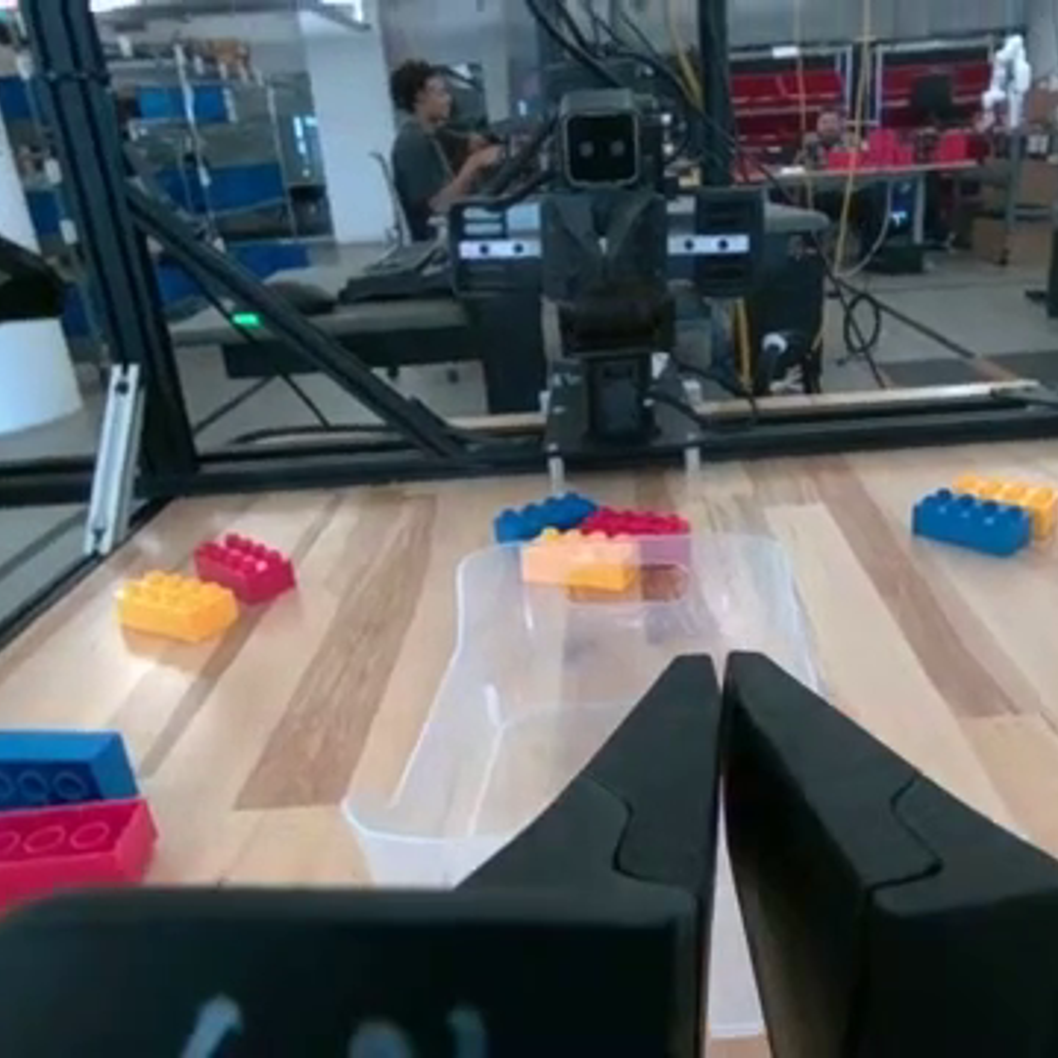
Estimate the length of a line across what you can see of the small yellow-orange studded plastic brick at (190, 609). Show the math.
Physical size ≈ 6.7 cm
Endpoints: (120, 594), (235, 619)
Size in pixels = sqrt((235 - 120)^2 + (619 - 594)^2) = 118 px
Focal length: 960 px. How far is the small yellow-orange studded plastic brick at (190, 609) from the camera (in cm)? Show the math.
Depth = focal length * physical size / size in pixels = 960 * 6.7 / 118 = 54.5 cm
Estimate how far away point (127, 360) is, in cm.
71.0
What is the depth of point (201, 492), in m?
0.753
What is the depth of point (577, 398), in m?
0.810
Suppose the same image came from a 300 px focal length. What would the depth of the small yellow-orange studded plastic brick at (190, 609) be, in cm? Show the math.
Depth = focal length * physical size / size in pixels = 300 * 6.7 / 118 = 17.0 cm
